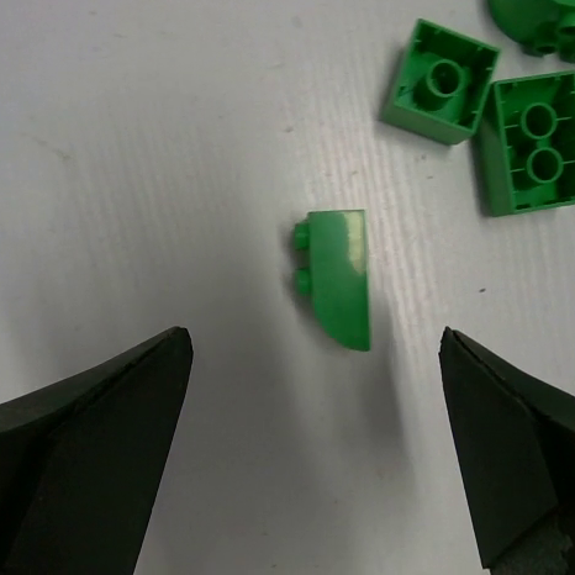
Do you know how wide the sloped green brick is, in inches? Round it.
1 inch
